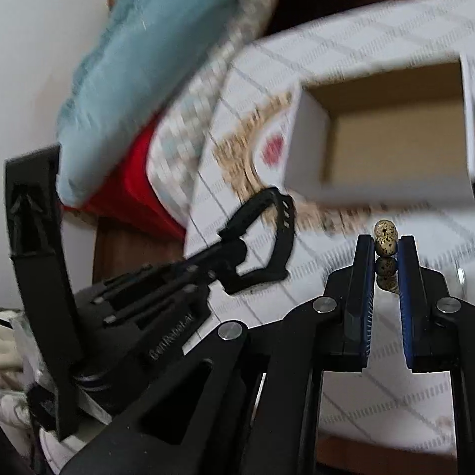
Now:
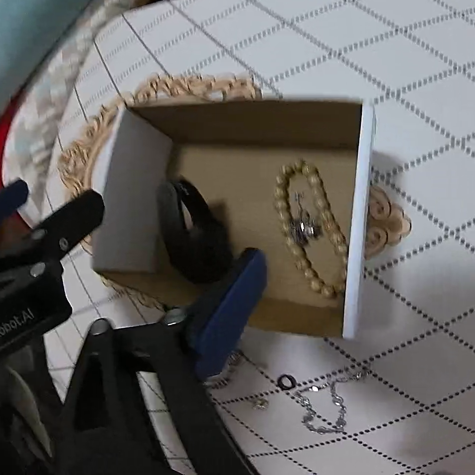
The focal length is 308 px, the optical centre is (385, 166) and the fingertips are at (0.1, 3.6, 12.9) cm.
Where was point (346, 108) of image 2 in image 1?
[449, 66]
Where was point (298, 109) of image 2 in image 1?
[419, 73]
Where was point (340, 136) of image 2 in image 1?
[447, 89]
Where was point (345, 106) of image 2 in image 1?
[449, 64]
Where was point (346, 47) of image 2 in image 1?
[439, 38]
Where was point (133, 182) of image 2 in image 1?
[310, 143]
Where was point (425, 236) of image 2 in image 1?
out of view
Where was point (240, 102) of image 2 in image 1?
[380, 74]
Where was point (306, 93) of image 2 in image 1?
[423, 60]
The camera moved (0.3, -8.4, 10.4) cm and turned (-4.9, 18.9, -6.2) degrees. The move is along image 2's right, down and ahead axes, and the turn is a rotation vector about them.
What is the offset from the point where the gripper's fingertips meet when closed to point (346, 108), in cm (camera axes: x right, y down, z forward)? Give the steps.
Match in image 1: (449, 66)
Lens distortion: too large to triangulate
Estimated depth ≈ 16.5 cm
Right of the camera = (x - centre x) * depth / focal length = (346 - 385) * 16.5 / 308 = -2.1 cm
Down from the camera = (y - centre y) * depth / focal length = (108 - 166) * 16.5 / 308 = -3.1 cm
Offset = (right, down, depth) - fingertips = (-2.1, -3.1, 16.5) - (0.1, 3.6, 12.9) = (-2.2, -6.7, 3.6) cm
Would the fingertips close on that exact spot? no
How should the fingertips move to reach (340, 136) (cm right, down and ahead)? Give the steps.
Match in image 1: (447, 89)
Lens distortion: small
Corrected for the turn = (447, 89) rotated by (4.9, -18.9, 6.2) degrees = (354, 63)
Parallax in y = 63 - 136 = -73 px
Pixels from centre = 63 - 166 = -103 px
Depth = (focal length * move down - pixels from centre * move ahead) / parallax = (308 * (-8.4) - (-103) * 10.4) / (-73) = (-2587.2 - (-1071.2)) / (-73) = -1516 / (-73) = 20.8 cm
Right of the camera = (x - centre x) * depth / focal length = (340 - 385) * 20.8 / 308 = -3.0 cm
Down from the camera = (y - centre y) * depth / focal length = (136 - 166) * 20.8 / 308 = -2.0 cm
Offset = (right, down, depth) - fingertips = (-3.0, -2.0, 20.8) - (0.1, 3.6, 12.9) = (-3.1, -5.6, 7.9) cm
Would the fingertips close on that exact spot? no
